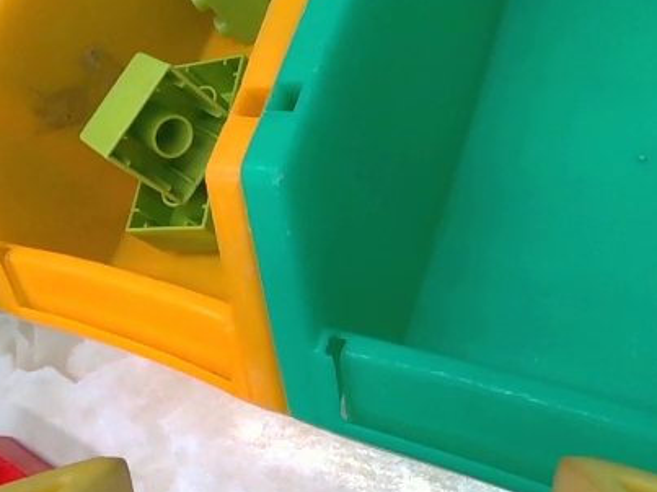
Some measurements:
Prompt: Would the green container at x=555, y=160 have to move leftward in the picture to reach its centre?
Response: yes

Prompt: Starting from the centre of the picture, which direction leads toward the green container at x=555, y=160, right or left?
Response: right

